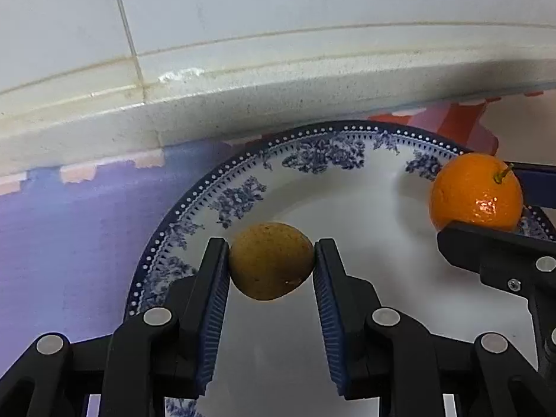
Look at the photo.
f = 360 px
- Quick check: width of the small brownish-yellow fruit? No need to be exact.
- 26 mm.
- If you measured straight from the small brownish-yellow fruit at (270, 267) to the colourful patterned mat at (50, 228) with a ruler, what would you get? No need to be exact.
- 135 mm.
- Please identify which of the colourful patterned mat and the small brownish-yellow fruit is nearest the camera.
- The small brownish-yellow fruit.
